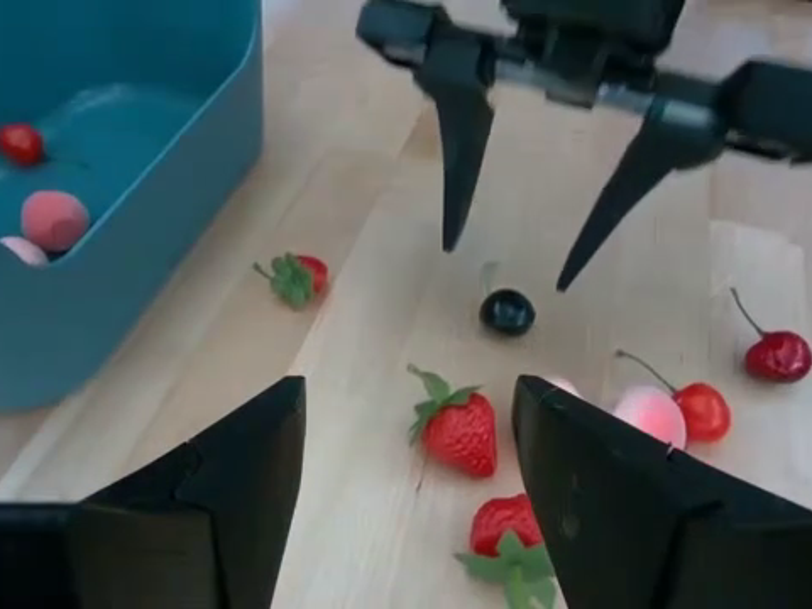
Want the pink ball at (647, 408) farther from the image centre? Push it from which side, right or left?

left

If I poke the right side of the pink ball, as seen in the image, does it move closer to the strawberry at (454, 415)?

yes

